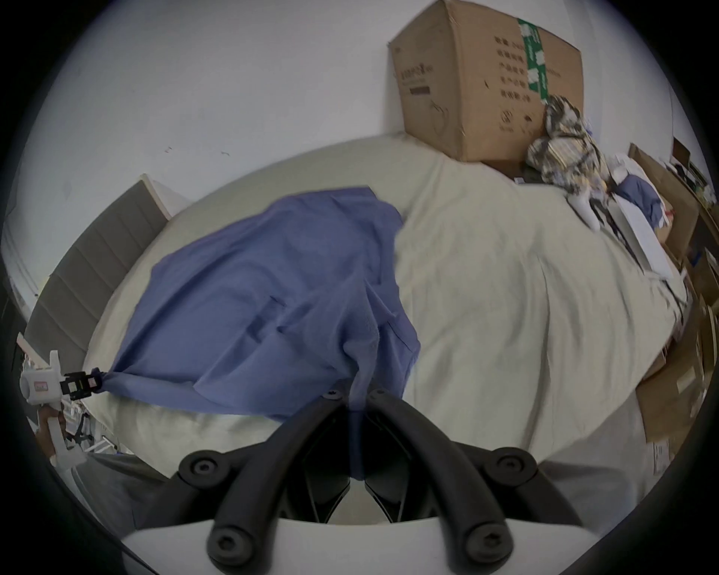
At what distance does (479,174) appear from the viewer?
15.75 inches

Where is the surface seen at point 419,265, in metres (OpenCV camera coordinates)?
(0.072, -0.027, 0.251)

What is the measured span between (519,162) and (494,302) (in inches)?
22.63

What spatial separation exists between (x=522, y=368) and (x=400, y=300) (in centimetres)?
14.3

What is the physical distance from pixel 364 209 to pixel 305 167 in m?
0.493

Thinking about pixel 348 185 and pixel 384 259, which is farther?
pixel 348 185

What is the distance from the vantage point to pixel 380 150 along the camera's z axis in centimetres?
63.8

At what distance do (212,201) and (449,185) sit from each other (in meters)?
0.940

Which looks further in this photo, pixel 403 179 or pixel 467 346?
pixel 403 179

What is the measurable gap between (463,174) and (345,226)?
1.070 feet

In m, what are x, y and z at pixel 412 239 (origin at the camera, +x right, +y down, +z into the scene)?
(0.073, -0.068, 0.285)

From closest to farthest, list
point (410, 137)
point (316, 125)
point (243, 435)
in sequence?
point (243, 435) → point (410, 137) → point (316, 125)

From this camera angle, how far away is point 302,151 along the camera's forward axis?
91.0cm

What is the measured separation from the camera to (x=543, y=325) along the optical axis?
166 mm

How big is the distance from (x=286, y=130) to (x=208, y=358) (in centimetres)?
106.2

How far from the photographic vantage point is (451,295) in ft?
0.709

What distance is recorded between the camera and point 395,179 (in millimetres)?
433

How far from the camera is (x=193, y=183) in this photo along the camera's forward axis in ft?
2.932

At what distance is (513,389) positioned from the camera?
14.0 cm

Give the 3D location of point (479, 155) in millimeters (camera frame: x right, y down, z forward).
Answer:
(331, -367, 452)

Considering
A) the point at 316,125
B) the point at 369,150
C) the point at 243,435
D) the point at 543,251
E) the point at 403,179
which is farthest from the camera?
the point at 316,125

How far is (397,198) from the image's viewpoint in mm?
367

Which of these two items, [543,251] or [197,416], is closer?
[197,416]
